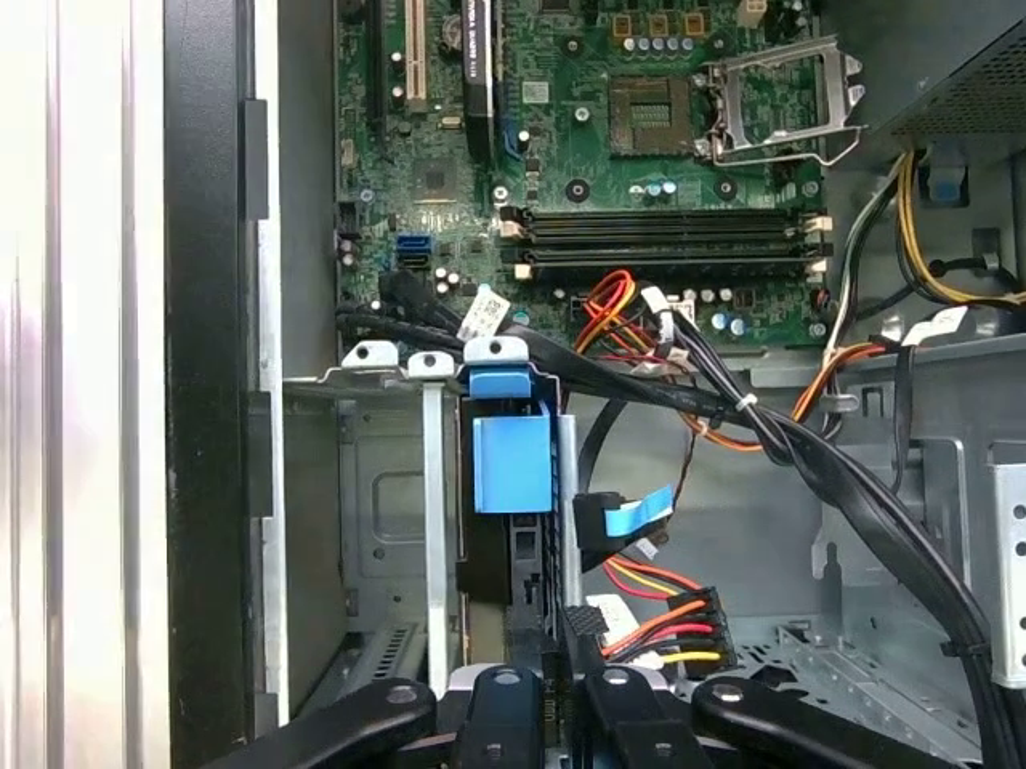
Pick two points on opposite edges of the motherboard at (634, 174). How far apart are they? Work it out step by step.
Real size ≈ 24.3 cm
Edge pixels: (337, 174), (819, 174)
Apparent size = 819 - 337 = 482 px
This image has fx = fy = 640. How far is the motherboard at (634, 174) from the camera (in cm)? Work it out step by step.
Depth = focal length · real size / apparent size = 640 · 24.3 / 482 = 32.3 cm
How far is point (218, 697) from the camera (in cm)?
15.2
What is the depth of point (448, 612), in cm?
17.5
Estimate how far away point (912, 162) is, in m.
0.309
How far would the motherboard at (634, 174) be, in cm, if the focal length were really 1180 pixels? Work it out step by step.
Depth = focal length · real size / apparent size = 1180 · 24.3 / 482 = 59.5 cm
